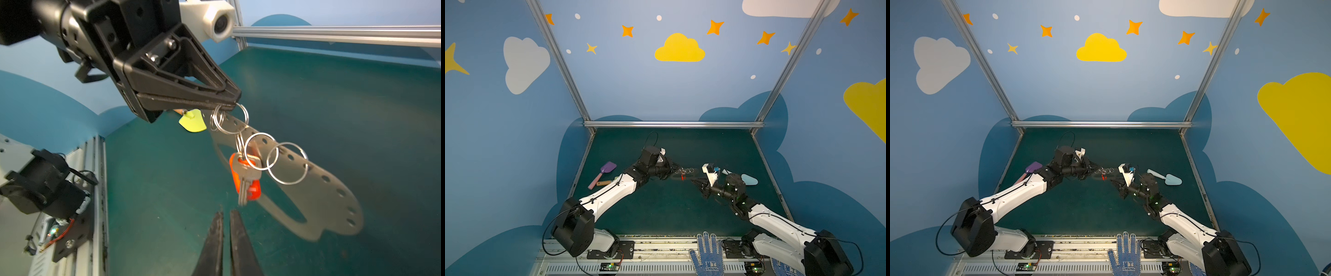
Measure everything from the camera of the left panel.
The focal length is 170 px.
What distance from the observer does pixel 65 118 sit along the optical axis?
0.587 meters

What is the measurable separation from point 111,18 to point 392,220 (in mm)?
353

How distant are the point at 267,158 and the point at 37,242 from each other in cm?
52.5

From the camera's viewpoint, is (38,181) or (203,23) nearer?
(203,23)

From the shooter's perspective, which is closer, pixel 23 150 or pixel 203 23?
pixel 203 23

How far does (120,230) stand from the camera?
0.345 meters

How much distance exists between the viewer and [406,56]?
1.230ft

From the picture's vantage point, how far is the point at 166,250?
0.290 m

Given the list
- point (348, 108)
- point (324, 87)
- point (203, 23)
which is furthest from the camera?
point (324, 87)

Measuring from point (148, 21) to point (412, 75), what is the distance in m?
0.532

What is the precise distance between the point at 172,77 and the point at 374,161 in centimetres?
32.6

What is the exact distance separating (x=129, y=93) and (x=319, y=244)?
10.82 inches

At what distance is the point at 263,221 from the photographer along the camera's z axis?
268mm

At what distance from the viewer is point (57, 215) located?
0.368m

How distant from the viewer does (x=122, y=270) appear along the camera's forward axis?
11.57 inches

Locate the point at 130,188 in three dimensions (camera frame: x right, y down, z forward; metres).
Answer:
(-0.207, 0.107, 0.411)

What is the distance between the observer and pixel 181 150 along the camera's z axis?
0.439 meters

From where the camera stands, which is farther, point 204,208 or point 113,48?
point 204,208

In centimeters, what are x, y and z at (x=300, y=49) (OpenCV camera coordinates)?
(29.0, -30.0, 58.4)

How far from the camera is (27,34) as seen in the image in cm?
14.8

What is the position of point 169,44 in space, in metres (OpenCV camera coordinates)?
(-0.040, -0.070, 0.132)

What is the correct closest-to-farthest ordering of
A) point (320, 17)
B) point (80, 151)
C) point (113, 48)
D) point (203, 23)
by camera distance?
1. point (113, 48)
2. point (203, 23)
3. point (320, 17)
4. point (80, 151)

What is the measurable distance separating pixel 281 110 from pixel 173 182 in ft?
0.976
